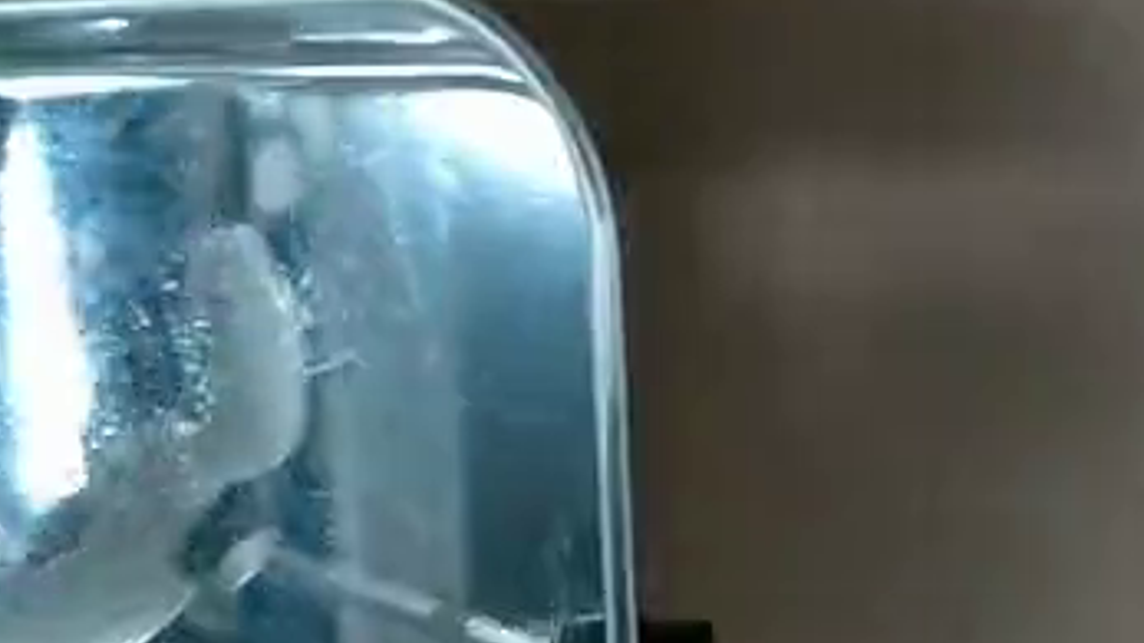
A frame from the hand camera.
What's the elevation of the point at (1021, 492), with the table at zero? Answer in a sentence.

Its height is 0.0 centimetres.

